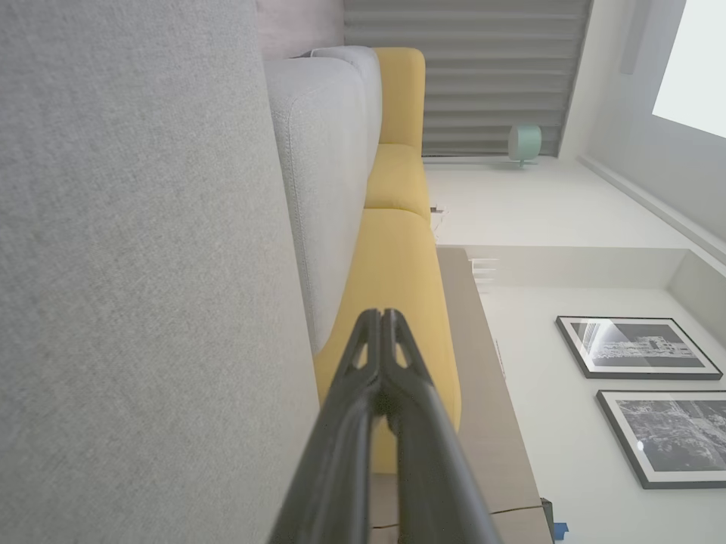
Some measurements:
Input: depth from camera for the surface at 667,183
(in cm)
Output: 247.8 cm.
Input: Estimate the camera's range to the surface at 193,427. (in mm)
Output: 227 mm.
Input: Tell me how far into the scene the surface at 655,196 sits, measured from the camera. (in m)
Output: 2.592 m.
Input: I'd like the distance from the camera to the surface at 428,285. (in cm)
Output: 121.8 cm.
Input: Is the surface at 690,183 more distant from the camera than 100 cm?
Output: Yes.
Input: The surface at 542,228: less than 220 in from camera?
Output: Yes.
